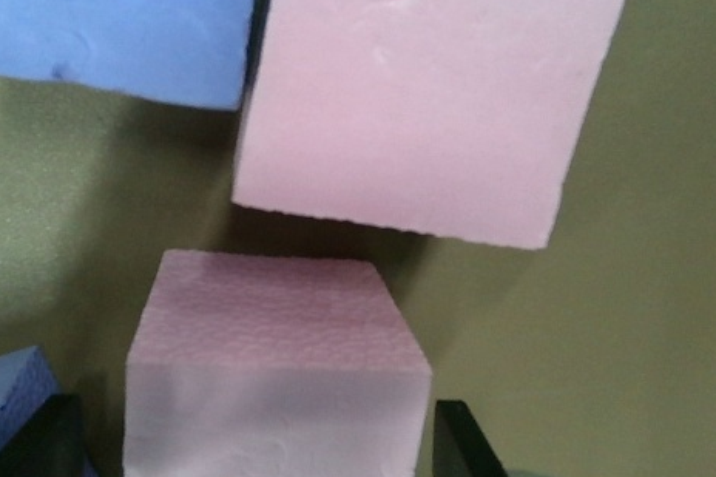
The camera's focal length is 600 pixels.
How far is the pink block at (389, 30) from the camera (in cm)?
10.2
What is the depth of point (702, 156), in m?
0.175
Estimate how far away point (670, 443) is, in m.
0.201
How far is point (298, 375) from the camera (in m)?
0.115
